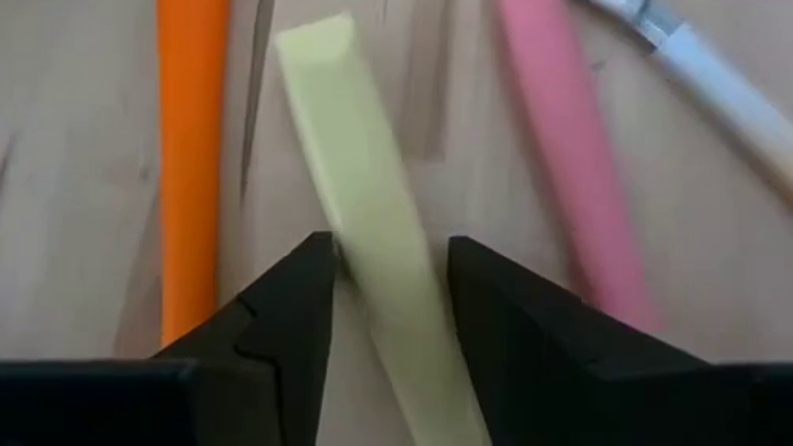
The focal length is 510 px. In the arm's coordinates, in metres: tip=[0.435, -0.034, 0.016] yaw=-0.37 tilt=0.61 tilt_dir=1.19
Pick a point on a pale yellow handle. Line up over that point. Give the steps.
Pale yellow handle: at (365, 207)
Where the gripper would land: (392, 255)
Gap right in the image ≈ -0.006 m
Gap up in the image ≈ 0.010 m
Image right, in the arm's axes = (cos(yaw), sin(yaw)) = (cos(-0.37), sin(-0.37)) = (0.932, -0.362)
Image up, in the arm's axes = (-sin(yaw), cos(yaw)) = (0.362, 0.932)
Move = gap right × image right + gap up × image up = -0.006 × (0.932, -0.362) + 0.010 × (0.362, 0.932) = (-0.002, 0.011) m
Goal = tip + move = (0.435, -0.034) + (-0.002, 0.011) = (0.433, -0.023) m
Distance to move = √((-0.002)² + 0.011²) = 0.011 m
Lined up before moving (within 0.02 m)? 0.011 < 0.02, so yes
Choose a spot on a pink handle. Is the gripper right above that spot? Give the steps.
Pink handle: at (564, 114)
Where the gripper would land: (392, 255)
Gap right in the image ≈ 0.037 m
Gap up in the image ≈ 0.028 m
Image right, in the arm's axes = (cos(yaw), sin(yaw)) = (cos(-0.37), sin(-0.37)) = (0.932, -0.362)
Image up, in the arm's axes = (-sin(yaw), cos(yaw)) = (0.362, 0.932)
Move = gap right × image right + gap up × image up = 0.037 × (0.932, -0.362) + 0.028 × (0.362, 0.932) = (0.045, 0.013) m
Goal = tip + move = (0.435, -0.034) + (0.045, 0.013) = (0.480, -0.021) m
Distance to move = √(0.045² + 0.013²) = 0.047 m
Lined up (within 0.02 m)? 0.047 ≥ 0.02, so no
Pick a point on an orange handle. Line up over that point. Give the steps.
Orange handle: at (196, 83)
Where the gripper would land: (392, 255)
Gap right in the image ≈ -0.042 m
Gap up in the image ≈ 0.035 m
Image right, in the arm's axes = (cos(yaw), sin(yaw)) = (cos(-0.37), sin(-0.37)) = (0.932, -0.362)
Image up, in the arm's axes = (-sin(yaw), cos(yaw)) = (0.362, 0.932)
Move = gap right × image right + gap up × image up = -0.042 × (0.932, -0.362) + 0.035 × (0.362, 0.932) = (-0.026, 0.048) m
Goal = tip + move = (0.435, -0.034) + (-0.026, 0.048) = (0.409, 0.014) m
Distance to move = √((-0.026)² + 0.048²) = 0.055 m
Lined up before moving (within 0.02 m)? 0.055 ≥ 0.02, so no
